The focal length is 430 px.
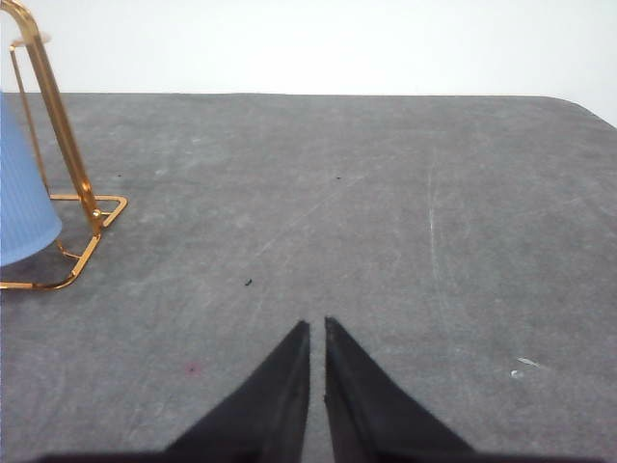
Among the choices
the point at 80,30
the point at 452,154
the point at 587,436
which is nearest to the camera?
the point at 587,436

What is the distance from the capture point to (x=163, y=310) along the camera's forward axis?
28.9 centimetres

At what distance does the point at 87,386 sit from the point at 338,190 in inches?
10.64

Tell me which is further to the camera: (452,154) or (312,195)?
(452,154)

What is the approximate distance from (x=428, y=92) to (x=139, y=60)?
0.44 metres

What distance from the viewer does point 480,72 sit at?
0.66m

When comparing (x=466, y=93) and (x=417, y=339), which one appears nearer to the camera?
(x=417, y=339)

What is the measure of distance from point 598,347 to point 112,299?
312 mm

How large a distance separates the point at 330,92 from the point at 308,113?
9.1 centimetres

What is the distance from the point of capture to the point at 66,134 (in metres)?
0.30

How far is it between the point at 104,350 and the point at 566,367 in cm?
27.1

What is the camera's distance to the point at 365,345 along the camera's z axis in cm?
26.6

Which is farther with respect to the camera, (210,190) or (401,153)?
(401,153)

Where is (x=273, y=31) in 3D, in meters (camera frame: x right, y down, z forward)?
(-0.063, -0.288, 0.635)

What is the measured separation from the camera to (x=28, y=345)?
0.26 m

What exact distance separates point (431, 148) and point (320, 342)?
32.9cm

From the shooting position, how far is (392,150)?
510 millimetres

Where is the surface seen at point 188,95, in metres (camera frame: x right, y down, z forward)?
(-0.197, -0.206, 0.673)

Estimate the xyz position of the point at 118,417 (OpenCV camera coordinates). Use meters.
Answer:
(-0.102, 0.096, 0.225)

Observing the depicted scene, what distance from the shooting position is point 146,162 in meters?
0.47

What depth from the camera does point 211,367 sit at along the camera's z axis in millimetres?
251

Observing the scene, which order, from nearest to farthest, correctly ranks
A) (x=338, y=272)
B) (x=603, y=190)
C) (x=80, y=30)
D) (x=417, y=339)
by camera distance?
(x=417, y=339)
(x=338, y=272)
(x=603, y=190)
(x=80, y=30)

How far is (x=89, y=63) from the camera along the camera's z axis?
661 mm
